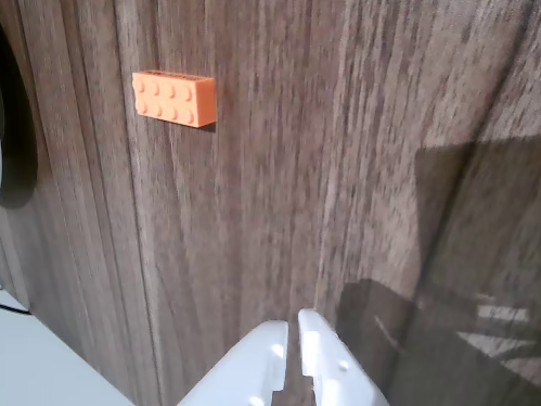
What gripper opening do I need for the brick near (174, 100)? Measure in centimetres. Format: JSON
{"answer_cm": 1.8}
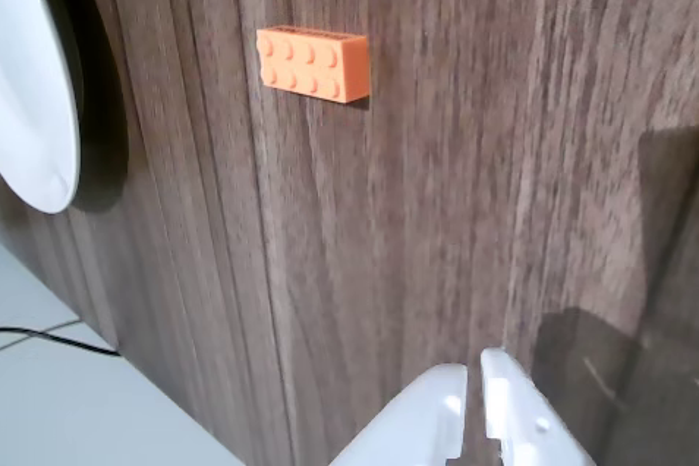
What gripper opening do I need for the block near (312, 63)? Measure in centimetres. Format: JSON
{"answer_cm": 1.8}
